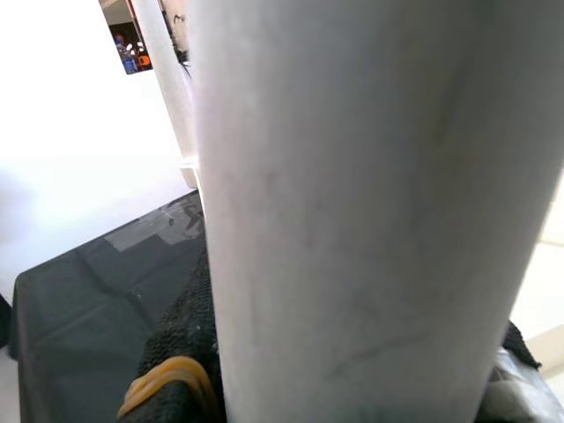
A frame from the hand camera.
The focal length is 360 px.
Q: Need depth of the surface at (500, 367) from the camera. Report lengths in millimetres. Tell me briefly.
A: 65 mm or so.
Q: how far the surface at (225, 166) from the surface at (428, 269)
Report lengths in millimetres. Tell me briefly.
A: About 33 mm, straight-line.
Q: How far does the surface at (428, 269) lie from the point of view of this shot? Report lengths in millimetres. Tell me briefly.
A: It's 51 mm away.
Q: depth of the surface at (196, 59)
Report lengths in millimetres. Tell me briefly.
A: 52 mm from the camera.
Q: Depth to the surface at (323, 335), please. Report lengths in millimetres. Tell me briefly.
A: The camera is 57 mm from the surface at (323, 335).
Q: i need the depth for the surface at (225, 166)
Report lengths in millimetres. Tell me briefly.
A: It's 54 mm away.
